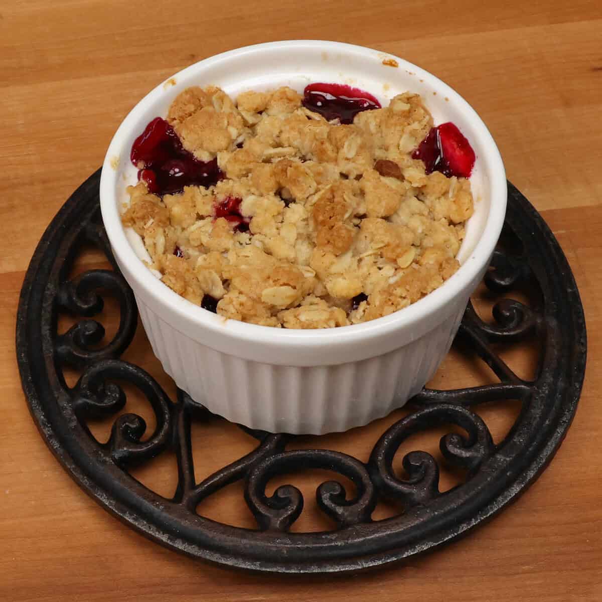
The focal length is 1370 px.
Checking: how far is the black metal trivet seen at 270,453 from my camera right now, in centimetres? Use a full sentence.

The distance between the lens and the black metal trivet seen at 270,453 is 36.6cm.

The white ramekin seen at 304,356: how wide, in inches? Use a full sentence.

The white ramekin seen at 304,356 has a width of 4.0in.

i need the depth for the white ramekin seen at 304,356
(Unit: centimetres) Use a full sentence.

In this image, the depth of the white ramekin seen at 304,356 is roughly 33.8cm.

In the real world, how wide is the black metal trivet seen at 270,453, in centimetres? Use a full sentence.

The breadth of the black metal trivet seen at 270,453 is about 14.4cm.

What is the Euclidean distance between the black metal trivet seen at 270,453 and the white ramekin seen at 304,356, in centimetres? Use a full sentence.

The direct distance between the black metal trivet seen at 270,453 and the white ramekin seen at 304,356 works out to 4.0cm.

